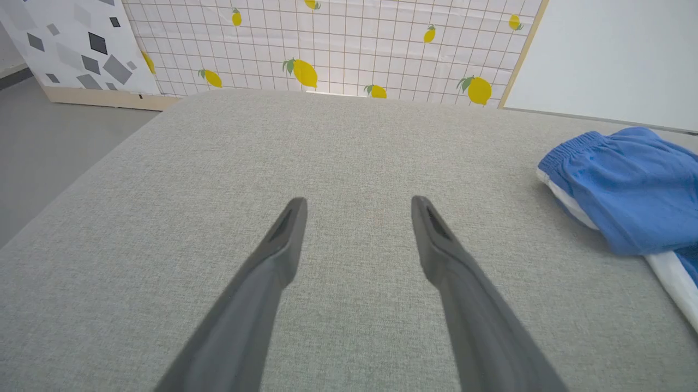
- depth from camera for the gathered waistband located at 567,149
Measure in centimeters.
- 23.4cm.
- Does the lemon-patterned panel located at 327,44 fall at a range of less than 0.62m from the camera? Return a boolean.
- false
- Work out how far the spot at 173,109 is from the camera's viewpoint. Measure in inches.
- The spot at 173,109 sits about 15.8in away.
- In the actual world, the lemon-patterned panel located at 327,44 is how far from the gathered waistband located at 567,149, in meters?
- Just about 0.758m.
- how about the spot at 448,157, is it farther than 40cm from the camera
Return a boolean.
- false
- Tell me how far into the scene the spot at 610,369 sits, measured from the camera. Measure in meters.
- Roughly 0.156m.
